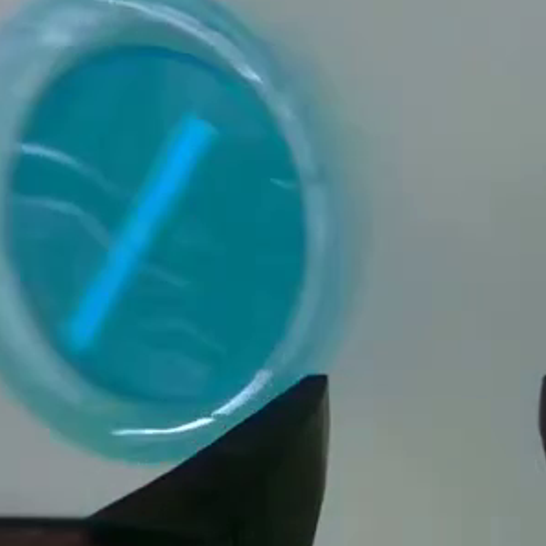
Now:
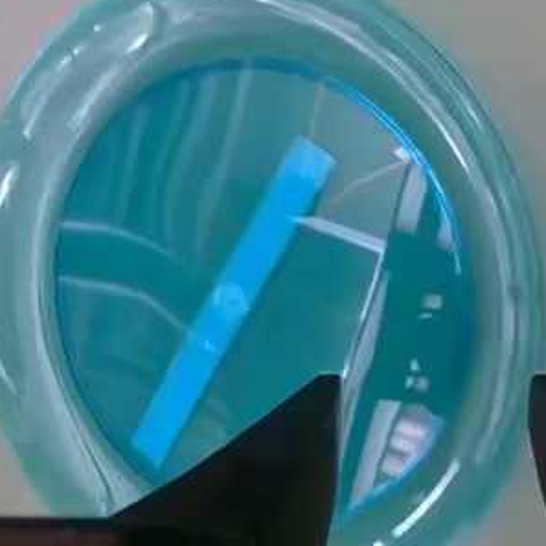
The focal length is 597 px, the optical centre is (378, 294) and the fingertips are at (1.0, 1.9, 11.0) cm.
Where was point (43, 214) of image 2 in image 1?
[6, 143]
